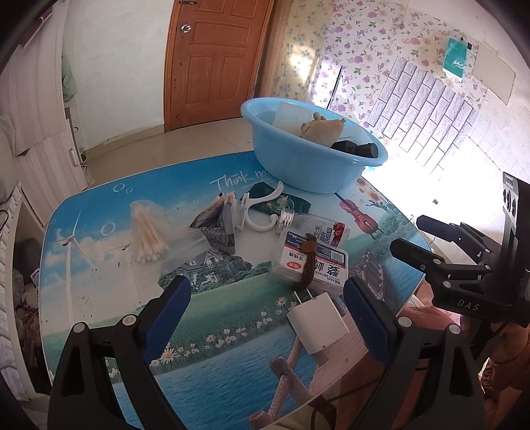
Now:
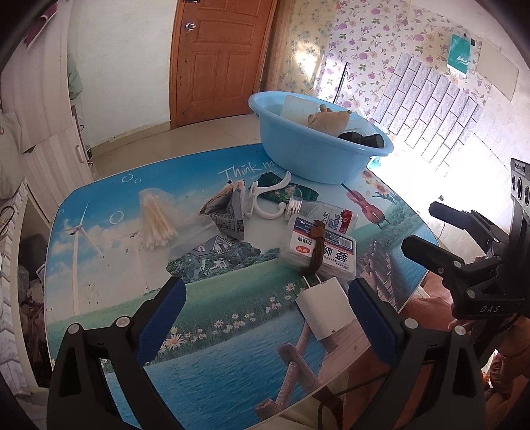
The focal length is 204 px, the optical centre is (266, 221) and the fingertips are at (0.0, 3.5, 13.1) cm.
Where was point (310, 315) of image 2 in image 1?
[301, 330]
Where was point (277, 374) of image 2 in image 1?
[269, 387]
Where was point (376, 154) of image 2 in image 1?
[369, 165]
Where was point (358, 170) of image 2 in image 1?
[352, 179]
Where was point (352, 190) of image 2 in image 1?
[346, 199]
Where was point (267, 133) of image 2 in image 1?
[259, 142]
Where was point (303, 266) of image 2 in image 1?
[294, 281]
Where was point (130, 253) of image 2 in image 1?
[122, 266]
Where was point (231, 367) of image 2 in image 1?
[224, 381]
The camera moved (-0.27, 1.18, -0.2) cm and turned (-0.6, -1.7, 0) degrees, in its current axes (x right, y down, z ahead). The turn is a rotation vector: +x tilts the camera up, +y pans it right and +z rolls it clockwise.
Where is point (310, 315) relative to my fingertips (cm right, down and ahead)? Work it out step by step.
Same point in image 1: (301, 330)
Lens distortion: too large to triangulate
Depth ≈ 15.2 cm
Right of the camera ≈ 3.6 cm
Down from the camera ≈ 7.8 cm
From the fingertips = (right, down, depth) - fingertips = (3.6, 7.8, 15.2) - (0.0, 3.5, 13.1) = (3.6, 4.3, 2.1) cm
Is that point where the fingertips would close? no
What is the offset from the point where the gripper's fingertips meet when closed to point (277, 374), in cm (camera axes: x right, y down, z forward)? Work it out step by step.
Same point in image 1: (269, 387)
Lens distortion: too large to triangulate
Depth ≈ 12.8 cm
Right of the camera ≈ 0.9 cm
Down from the camera ≈ 12.2 cm
From the fingertips = (right, down, depth) - fingertips = (0.9, 12.2, 12.8) - (0.0, 3.5, 13.1) = (0.9, 8.7, -0.3) cm
Is that point where the fingertips would close? no
